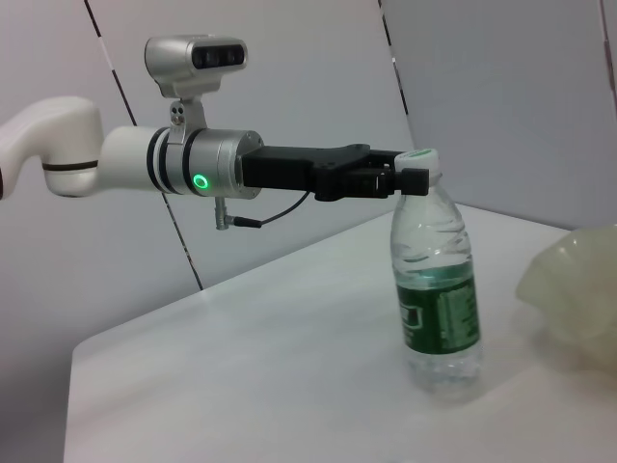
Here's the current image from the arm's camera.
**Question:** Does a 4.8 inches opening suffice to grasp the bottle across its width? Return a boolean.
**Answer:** true

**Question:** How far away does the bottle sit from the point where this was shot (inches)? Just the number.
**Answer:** 16.8

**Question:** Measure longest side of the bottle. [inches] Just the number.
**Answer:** 7.7

